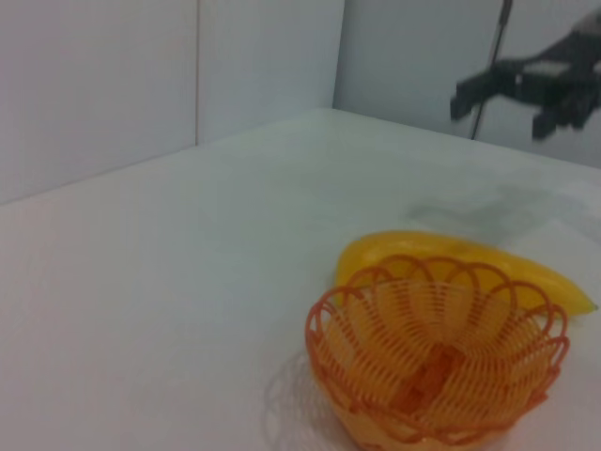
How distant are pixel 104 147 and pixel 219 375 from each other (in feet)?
1.207

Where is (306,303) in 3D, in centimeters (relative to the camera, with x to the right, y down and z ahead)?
(1.0, 6.0, 44.7)

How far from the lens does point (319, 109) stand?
1.043 meters

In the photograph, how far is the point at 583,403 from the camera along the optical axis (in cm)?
37.2

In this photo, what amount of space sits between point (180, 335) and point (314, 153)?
45.5 centimetres

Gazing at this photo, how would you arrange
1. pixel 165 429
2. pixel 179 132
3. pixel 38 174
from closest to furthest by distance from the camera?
pixel 165 429 → pixel 38 174 → pixel 179 132

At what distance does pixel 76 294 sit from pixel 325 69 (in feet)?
2.323

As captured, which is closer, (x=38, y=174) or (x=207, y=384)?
(x=207, y=384)

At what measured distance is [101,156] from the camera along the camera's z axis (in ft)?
2.093

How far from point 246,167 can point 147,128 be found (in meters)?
0.127

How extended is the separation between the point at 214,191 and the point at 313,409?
34.9cm

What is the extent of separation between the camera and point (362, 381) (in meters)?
0.343

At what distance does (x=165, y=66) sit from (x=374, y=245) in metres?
0.366

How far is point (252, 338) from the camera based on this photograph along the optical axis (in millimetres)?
400

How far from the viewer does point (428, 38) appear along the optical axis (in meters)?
0.956

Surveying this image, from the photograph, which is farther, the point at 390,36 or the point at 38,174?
the point at 390,36

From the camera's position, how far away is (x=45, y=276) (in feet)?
1.473

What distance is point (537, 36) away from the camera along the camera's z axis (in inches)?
34.43

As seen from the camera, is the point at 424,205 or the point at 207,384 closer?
the point at 207,384

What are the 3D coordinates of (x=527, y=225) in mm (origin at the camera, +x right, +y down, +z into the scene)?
(257, -3, 636)

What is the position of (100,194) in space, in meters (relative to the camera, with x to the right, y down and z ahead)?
(-0.203, -0.036, 0.604)

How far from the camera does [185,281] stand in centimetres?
46.1

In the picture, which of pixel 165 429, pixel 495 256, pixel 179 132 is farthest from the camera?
pixel 179 132
